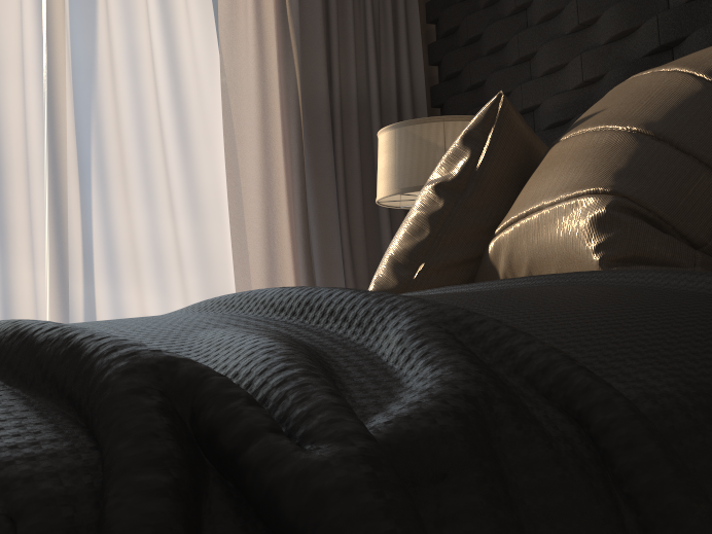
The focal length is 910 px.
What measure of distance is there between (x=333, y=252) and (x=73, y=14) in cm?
138

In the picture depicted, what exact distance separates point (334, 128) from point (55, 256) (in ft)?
4.18

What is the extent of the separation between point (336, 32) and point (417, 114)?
1.73 feet

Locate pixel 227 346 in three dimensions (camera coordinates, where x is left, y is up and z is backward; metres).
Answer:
(0.05, -0.03, -0.39)

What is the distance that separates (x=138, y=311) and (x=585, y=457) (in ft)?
10.9

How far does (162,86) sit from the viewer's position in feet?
12.1

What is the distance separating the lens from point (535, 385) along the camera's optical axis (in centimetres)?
35

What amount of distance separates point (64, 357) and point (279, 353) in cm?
8

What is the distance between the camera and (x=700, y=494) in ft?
1.00

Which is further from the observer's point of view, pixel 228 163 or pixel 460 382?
pixel 228 163

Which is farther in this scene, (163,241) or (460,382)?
(163,241)

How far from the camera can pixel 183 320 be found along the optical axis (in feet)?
1.83

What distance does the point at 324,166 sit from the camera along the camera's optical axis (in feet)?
12.8

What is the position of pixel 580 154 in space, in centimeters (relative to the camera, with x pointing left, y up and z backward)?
(-32, 16, -128)

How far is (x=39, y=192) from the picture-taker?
3449 millimetres

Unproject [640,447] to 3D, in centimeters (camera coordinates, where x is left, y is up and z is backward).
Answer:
(-10, -6, -32)

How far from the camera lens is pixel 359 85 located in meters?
4.13

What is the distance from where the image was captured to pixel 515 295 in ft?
2.00

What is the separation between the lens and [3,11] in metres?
3.34

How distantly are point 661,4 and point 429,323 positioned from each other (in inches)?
101

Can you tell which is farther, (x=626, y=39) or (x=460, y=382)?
(x=626, y=39)

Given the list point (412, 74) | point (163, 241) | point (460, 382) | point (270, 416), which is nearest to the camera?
point (270, 416)

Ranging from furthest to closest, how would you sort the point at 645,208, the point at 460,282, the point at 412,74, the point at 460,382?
1. the point at 412,74
2. the point at 460,282
3. the point at 645,208
4. the point at 460,382
